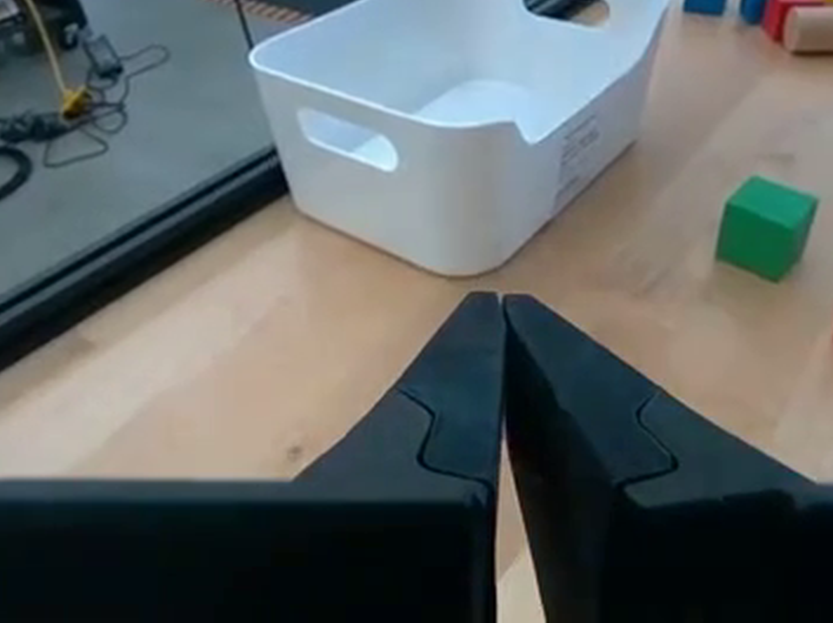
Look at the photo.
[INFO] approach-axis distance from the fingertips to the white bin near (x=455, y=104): 367 millimeters.
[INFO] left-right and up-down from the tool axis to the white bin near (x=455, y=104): Right: 6 millimeters, down: 46 millimeters.
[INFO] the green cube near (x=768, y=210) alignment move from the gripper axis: Right: 134 millimeters, down: 56 millimeters.
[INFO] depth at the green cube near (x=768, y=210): 322 millimeters.
